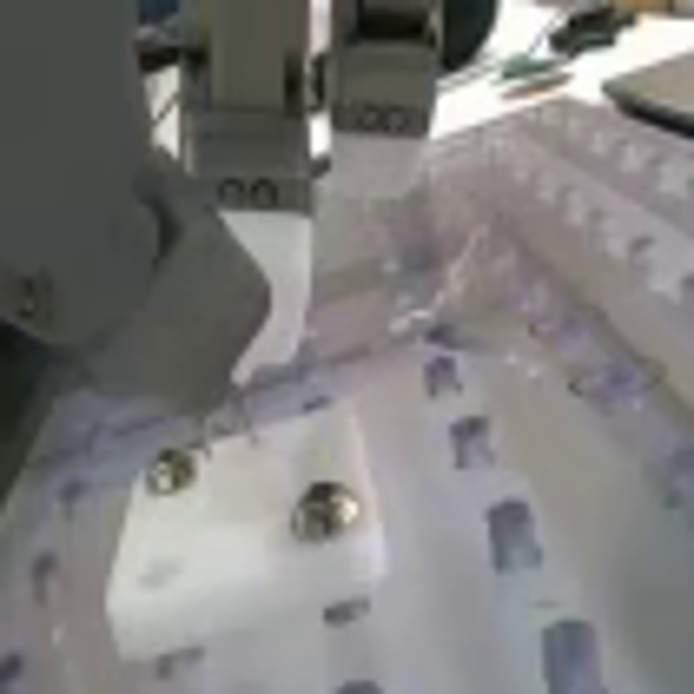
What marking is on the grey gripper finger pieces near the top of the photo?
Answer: Small dark circles
From where this photo was taken, how far away is the surface at x=485, y=241? Report lengths in centimetres. Round it.
Answer: 24
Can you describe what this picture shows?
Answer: A blurry close-up shows a grey robot gripper with white fingertips above a white block with two shiny metal fasteners, on a pale surface with rows of openings.
Say the depth of the surface at x=287, y=413. Report lengths in centimetres. Round it.
Answer: 18
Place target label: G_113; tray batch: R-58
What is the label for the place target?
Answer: G_113
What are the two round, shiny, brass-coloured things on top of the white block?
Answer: Metal screws or bolts
Is the spot near x=181, y=571 nearer than 20 cm to the camera or not? Write 1 for yes and 0 for no.
Answer: 1
